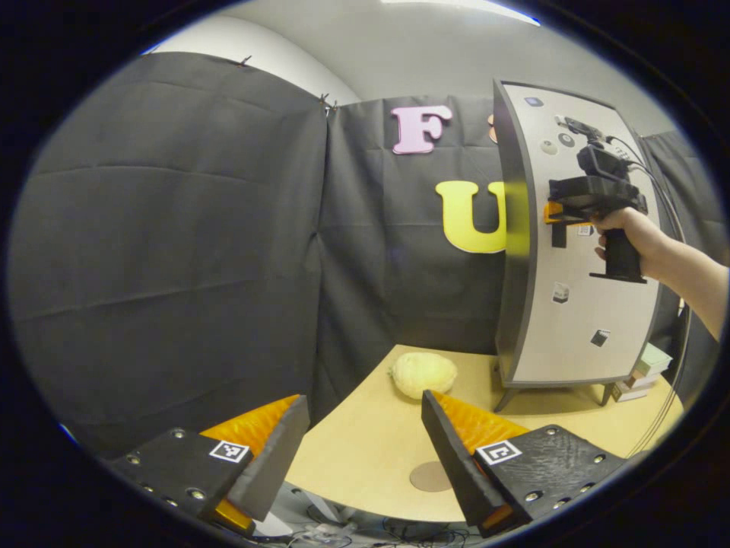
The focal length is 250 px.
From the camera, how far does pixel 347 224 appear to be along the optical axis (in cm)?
114.9

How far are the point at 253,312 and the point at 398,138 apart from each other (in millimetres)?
1158

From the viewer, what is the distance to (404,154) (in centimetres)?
104.5

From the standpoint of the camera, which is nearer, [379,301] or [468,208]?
[468,208]

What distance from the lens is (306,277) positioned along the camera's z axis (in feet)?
3.668

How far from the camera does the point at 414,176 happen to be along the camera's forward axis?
1.032 meters

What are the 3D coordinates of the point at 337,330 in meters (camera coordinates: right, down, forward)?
(-0.144, 0.333, 1.222)

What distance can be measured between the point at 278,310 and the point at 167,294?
48.8 centimetres

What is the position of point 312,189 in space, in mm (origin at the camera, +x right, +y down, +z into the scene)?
(-262, -487, 1139)

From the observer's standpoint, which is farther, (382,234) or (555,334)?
(382,234)

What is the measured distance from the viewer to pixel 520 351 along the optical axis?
0.481 m

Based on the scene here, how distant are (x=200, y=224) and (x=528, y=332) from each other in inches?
41.35

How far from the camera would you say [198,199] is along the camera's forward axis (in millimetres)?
668

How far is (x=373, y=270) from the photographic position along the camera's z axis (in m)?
1.125

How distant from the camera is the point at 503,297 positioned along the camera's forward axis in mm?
772

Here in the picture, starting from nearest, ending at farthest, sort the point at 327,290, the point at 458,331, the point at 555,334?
the point at 555,334 → the point at 458,331 → the point at 327,290

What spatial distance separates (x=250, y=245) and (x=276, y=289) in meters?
0.240
